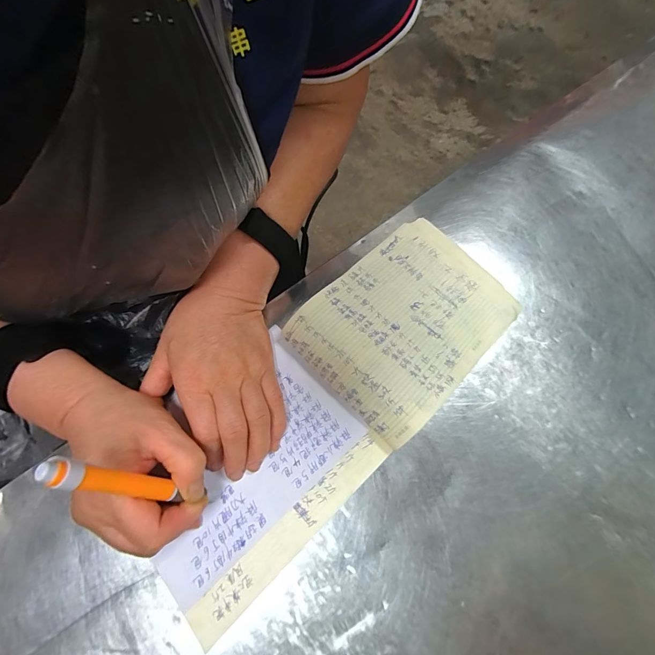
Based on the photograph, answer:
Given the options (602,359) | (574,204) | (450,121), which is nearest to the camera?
(602,359)

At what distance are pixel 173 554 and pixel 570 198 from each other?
47.6cm

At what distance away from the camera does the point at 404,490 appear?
0.270 metres

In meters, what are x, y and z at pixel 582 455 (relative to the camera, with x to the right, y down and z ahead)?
(0.204, 0.103, 0.284)

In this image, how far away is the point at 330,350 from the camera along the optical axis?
10.67 inches

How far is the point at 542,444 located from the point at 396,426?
12.9 cm

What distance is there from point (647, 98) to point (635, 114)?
21mm

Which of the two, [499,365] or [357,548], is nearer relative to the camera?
[357,548]

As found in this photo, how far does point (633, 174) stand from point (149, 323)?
503mm

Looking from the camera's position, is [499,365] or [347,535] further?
[499,365]

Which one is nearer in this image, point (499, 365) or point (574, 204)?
point (499, 365)

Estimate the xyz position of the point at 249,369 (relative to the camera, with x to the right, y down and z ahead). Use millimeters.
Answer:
(-59, 32, 261)

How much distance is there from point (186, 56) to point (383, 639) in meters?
0.353

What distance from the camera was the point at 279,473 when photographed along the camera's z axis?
0.875 ft

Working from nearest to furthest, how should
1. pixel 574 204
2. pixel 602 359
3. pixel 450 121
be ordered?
pixel 602 359, pixel 574 204, pixel 450 121

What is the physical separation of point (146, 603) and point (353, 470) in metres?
0.166

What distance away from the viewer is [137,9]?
0.129 metres

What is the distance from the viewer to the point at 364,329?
27.9cm

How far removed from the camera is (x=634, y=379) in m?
0.305

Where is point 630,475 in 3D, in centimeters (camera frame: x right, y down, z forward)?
(24.0, 11.7, 28.2)

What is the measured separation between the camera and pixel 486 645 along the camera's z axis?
24.2 centimetres

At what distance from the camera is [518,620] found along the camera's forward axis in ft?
0.808

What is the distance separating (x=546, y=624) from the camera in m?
0.246
